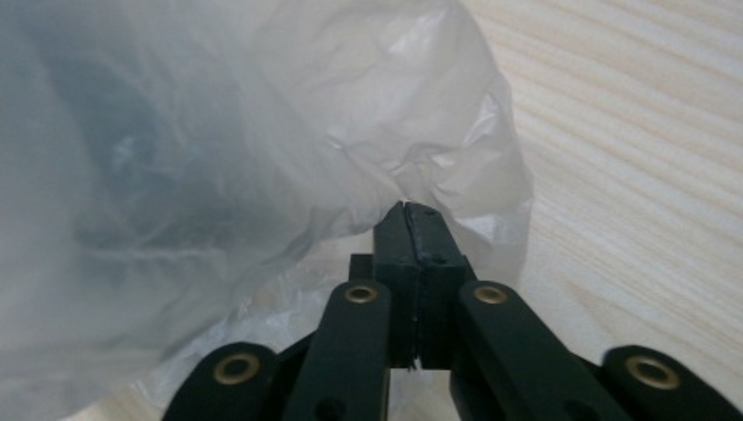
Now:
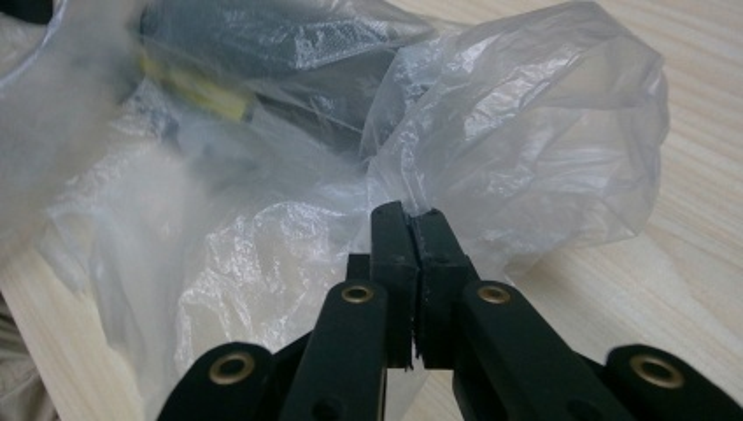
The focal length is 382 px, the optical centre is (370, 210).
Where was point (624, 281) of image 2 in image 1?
hidden
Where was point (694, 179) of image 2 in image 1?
[641, 224]
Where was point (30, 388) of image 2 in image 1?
out of view
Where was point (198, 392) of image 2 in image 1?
on the gripper
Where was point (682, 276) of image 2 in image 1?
hidden
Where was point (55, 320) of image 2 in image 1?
out of view
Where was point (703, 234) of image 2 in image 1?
[655, 303]
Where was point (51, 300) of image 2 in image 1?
out of view
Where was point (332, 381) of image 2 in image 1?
on the gripper
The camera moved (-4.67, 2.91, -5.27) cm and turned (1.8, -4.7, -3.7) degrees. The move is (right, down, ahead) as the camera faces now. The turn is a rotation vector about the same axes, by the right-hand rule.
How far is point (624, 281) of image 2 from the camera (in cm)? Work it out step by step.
Match in image 1: hidden, so can't triangulate
Depth ≈ 16.4 cm
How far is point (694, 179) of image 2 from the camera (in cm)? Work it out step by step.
Match in image 1: (641, 224)
Lens distortion: small
Corrected for the turn = (641, 224) rotated by (-1.8, 4.7, 3.7) degrees = (690, 257)
Parallax in y = 257 - 179 = 78 px
Pixels from centre = 257 - 210 = 47 px
Depth = (focal length · move down - pixels from centre · move ahead) / parallax = (382 · 2.91 - 47 · (-5.27)) / 78 = (1111.62 - (-247.69)) / 78 = 1359.31 / 78 = 17.4 cm
